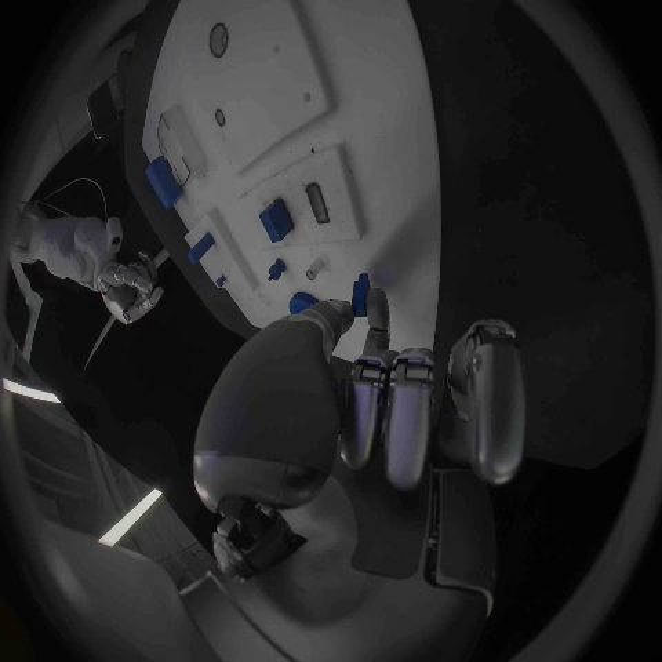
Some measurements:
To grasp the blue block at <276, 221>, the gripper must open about 2 cm.
